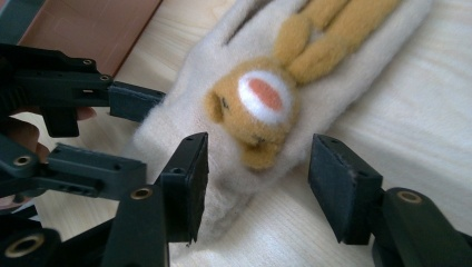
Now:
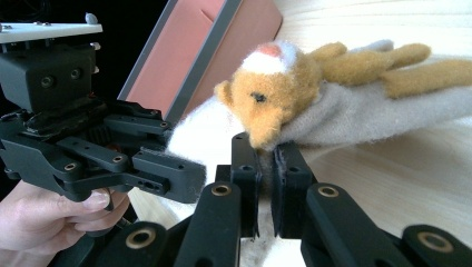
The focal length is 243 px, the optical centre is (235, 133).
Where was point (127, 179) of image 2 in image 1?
moved
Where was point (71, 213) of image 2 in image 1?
out of view
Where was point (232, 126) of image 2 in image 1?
moved
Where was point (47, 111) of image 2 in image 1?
out of view
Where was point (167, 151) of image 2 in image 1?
moved
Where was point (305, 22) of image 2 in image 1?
out of view
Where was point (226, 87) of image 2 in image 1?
moved
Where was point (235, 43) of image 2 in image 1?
out of view
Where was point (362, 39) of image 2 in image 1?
out of view
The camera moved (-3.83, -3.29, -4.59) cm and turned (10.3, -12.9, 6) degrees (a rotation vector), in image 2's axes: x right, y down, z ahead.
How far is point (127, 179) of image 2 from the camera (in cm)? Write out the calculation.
Same point in image 1: it moved, so can't triangulate
Depth by eye ≈ 12.9 cm
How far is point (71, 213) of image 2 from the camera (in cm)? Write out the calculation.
Same point in image 1: out of view, so can't triangulate
Depth by eye ≈ 15.2 cm
